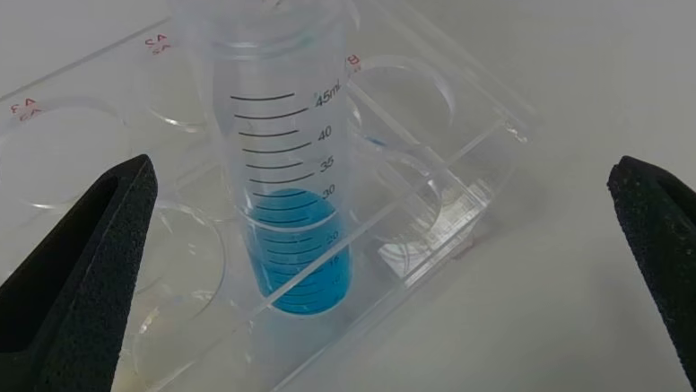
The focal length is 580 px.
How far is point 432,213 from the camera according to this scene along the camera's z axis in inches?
8.80

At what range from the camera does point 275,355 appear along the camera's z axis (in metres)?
0.188

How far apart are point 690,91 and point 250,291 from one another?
0.231m

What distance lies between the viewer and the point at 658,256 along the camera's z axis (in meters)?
0.104

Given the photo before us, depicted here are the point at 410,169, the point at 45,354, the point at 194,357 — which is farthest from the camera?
the point at 410,169

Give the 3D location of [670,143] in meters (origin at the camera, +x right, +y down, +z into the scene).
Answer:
(0.145, -0.024, 0.261)

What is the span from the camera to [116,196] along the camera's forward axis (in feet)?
0.329

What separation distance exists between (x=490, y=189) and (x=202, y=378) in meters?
0.130

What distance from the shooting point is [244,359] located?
0.609 feet

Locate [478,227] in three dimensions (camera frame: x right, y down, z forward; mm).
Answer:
(50, 12, 224)

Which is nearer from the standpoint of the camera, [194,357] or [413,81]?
[194,357]

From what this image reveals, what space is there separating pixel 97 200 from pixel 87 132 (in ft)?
0.445

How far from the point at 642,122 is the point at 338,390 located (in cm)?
18.6

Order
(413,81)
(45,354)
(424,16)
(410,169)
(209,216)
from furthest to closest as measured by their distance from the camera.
(424,16) > (413,81) > (410,169) > (209,216) > (45,354)

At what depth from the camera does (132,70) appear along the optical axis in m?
0.239

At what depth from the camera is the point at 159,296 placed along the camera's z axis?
19.2cm

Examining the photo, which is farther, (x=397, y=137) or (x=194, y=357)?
(x=397, y=137)

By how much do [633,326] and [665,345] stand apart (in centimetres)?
1.2

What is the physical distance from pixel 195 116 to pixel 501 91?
0.443 ft

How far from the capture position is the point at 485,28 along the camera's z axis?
282 millimetres

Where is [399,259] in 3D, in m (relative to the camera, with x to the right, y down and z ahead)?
(0.019, 0.023, 0.212)

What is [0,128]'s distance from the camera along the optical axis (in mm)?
217

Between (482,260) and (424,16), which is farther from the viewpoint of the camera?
(424,16)
